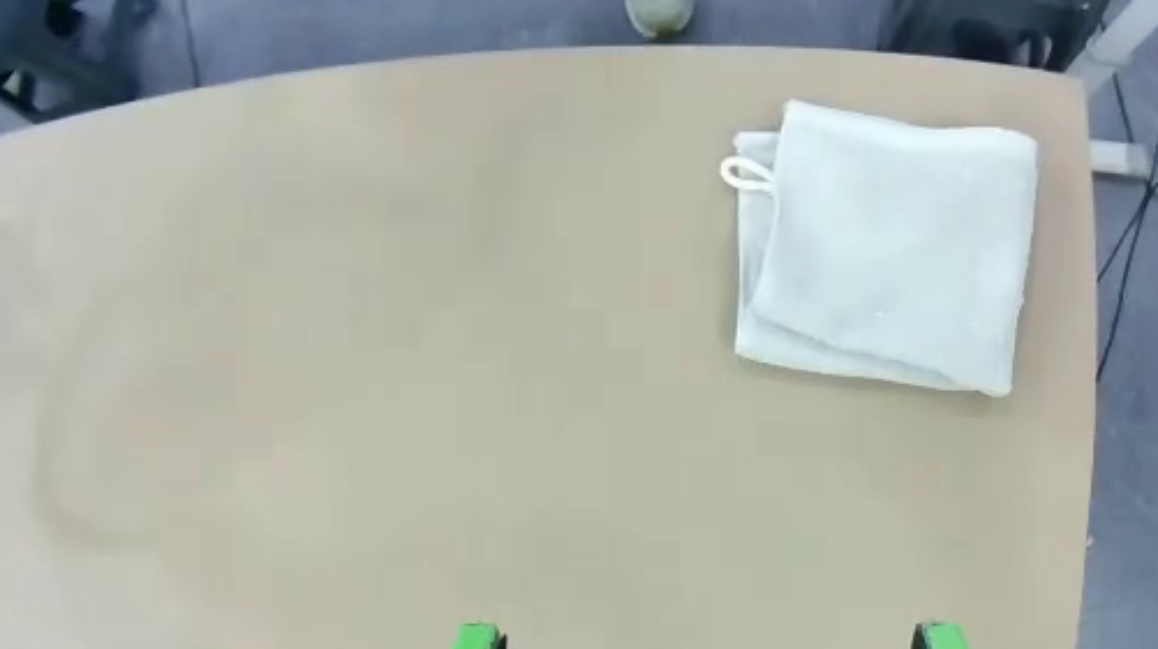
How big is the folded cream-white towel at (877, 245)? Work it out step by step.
Physical size ≈ 18.9 cm
Edge pixels: (739, 227), (1028, 266)
Apparent size = √((1028 - 739)² + (266 - 227)²) = 292 px
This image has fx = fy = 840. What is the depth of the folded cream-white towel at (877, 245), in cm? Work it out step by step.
Distance = focal length × physical size / apparent size = 840 × 18.9 / 292 = 54.4 cm
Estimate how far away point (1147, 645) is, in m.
1.372
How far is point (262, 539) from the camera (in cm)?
57.2
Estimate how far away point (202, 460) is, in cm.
57.5
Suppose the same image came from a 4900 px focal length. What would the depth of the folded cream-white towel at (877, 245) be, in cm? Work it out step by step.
Distance = focal length × physical size / apparent size = 4900 × 18.9 / 292 = 317.2 cm
